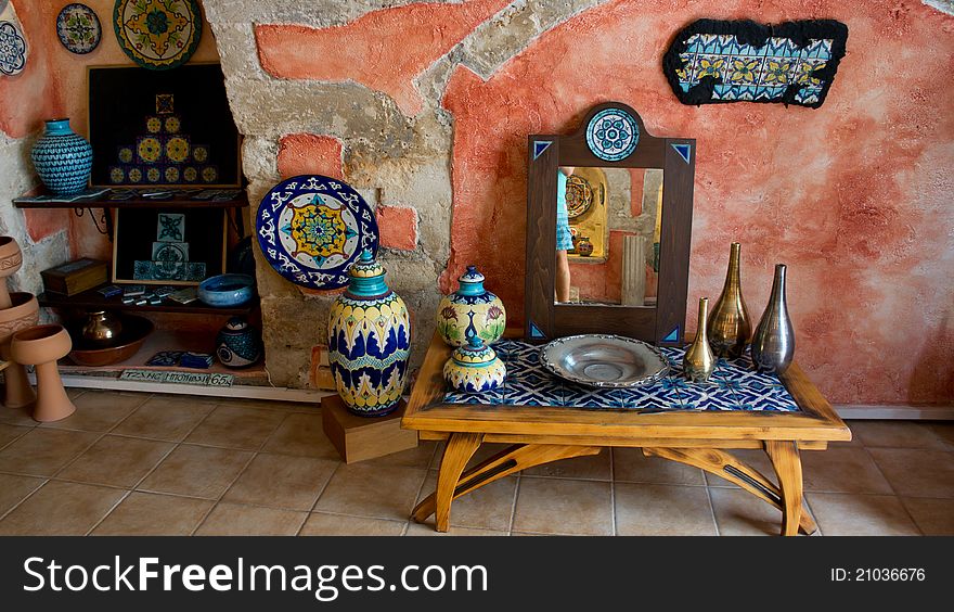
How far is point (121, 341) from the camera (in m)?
3.29
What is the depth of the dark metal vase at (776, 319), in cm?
243.4
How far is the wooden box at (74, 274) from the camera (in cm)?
332.6
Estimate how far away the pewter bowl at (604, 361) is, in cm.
257.2
